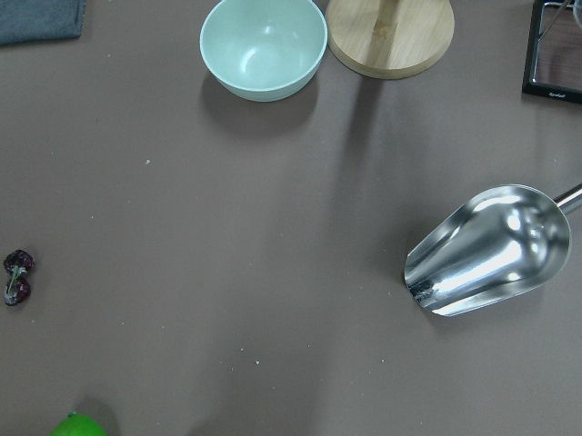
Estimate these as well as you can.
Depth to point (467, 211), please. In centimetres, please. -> Around 39.8cm.
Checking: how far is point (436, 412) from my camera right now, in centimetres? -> Looks like 37.9cm.
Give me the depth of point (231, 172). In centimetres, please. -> That's 46.1cm.
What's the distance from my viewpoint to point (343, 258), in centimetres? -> I'd say 42.5cm.
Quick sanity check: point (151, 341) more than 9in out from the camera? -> yes
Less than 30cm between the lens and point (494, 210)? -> no
